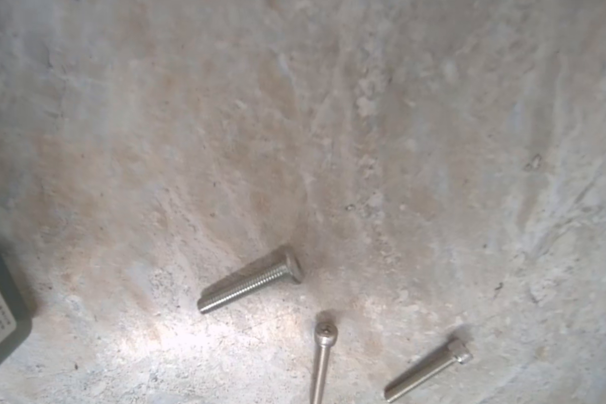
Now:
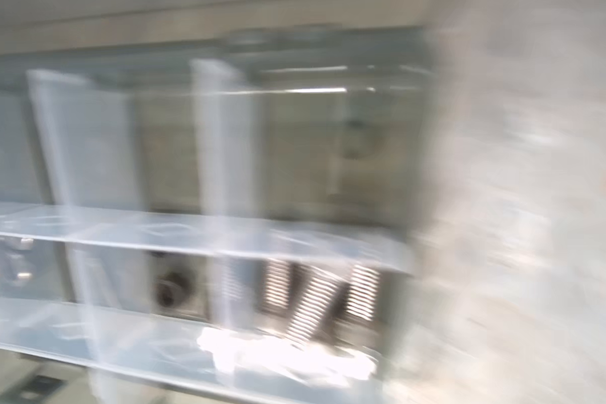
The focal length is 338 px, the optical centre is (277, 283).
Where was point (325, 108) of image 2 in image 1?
out of view
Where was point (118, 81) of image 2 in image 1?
out of view
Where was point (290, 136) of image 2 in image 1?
out of view
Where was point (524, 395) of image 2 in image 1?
[234, 141]
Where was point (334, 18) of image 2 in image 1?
out of view
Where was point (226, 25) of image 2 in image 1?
out of view
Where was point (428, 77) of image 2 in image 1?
out of view
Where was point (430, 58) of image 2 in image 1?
out of view
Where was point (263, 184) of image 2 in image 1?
out of view
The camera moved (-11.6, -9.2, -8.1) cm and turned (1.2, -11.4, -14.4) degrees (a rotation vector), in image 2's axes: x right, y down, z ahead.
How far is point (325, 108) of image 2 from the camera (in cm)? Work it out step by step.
In image 1: out of view, so can't triangulate
Depth ≈ 15.7 cm
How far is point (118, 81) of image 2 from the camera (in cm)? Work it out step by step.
In image 1: out of view, so can't triangulate
Depth ≈ 17.9 cm
